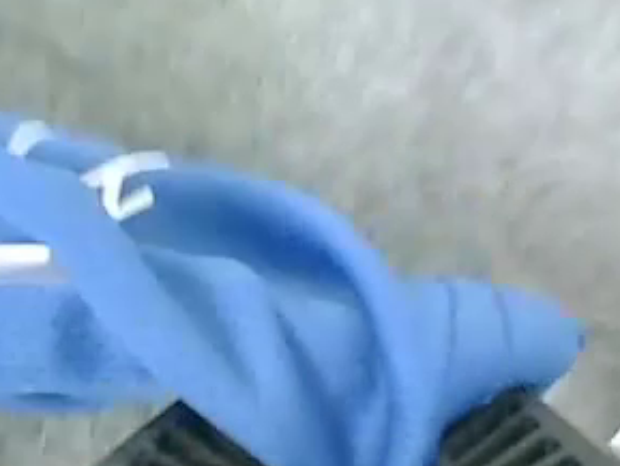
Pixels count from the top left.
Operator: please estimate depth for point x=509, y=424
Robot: ~0.110 meters
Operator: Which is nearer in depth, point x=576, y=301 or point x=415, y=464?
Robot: point x=415, y=464
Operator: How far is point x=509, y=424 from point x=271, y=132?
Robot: ~0.263 meters
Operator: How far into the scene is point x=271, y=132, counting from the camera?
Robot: ~0.363 meters
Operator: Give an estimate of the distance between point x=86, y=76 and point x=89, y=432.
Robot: ~0.125 meters
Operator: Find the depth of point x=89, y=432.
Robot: ~0.336 meters
